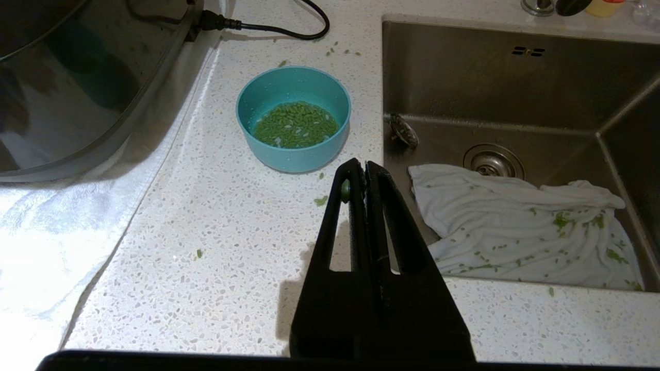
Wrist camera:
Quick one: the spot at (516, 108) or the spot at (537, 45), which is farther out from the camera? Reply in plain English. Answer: The spot at (516, 108) is deeper.
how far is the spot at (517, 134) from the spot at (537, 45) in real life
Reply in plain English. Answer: Best guess: 6.4 in.
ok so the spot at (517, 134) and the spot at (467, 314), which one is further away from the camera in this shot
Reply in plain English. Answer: the spot at (517, 134)
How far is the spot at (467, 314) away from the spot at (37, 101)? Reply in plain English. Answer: Looks like 13.1 in.
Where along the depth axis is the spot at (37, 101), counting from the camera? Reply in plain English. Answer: Depth: 8.2 in.
